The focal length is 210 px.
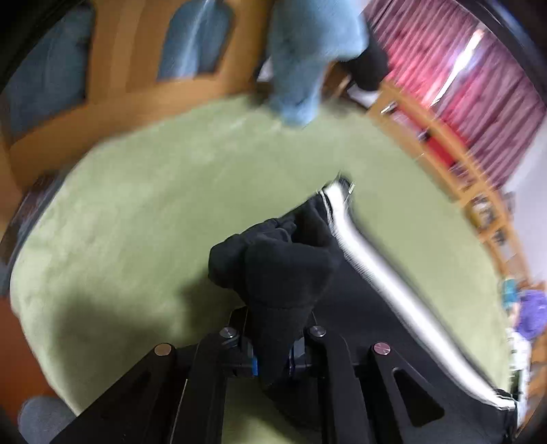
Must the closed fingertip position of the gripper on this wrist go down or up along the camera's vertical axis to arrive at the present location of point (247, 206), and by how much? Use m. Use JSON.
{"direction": "up", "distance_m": 0.068}

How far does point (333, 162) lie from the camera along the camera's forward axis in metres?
0.394

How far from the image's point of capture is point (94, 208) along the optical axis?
142 mm

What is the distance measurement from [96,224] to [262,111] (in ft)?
1.283

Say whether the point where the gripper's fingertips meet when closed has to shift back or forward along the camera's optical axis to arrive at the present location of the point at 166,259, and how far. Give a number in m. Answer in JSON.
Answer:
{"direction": "forward", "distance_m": 0.021}

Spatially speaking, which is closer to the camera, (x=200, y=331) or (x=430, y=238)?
(x=200, y=331)

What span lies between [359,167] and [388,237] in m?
0.201

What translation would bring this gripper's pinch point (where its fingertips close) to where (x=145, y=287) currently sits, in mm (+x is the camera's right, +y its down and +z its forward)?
(-91, 1, 1)

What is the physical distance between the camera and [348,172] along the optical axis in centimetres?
39.3

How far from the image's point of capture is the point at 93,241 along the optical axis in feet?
0.420

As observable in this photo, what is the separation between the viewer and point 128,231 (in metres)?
0.148

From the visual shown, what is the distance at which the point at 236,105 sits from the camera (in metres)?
0.364

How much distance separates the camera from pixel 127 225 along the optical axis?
0.492 ft

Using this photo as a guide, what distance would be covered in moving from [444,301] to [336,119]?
64.9 centimetres

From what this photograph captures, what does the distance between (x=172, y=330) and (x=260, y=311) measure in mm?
85

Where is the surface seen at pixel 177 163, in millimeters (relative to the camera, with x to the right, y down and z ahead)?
(-106, -85, 213)

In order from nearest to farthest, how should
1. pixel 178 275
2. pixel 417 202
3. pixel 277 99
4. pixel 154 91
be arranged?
pixel 178 275 < pixel 154 91 < pixel 277 99 < pixel 417 202

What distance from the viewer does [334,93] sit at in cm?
80.7

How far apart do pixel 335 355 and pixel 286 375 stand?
0.022m

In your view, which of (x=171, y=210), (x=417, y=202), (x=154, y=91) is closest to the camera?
(x=171, y=210)

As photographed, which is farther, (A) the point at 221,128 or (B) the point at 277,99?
(B) the point at 277,99

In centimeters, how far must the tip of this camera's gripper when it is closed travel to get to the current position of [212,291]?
5.0

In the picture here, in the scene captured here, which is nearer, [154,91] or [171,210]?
[171,210]

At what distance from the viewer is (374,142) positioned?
2.189ft

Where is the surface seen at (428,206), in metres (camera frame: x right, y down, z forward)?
(0.517, -0.102, 0.540)

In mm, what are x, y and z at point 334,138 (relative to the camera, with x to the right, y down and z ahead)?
(167, -258, 488)

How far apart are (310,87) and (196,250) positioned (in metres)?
0.432
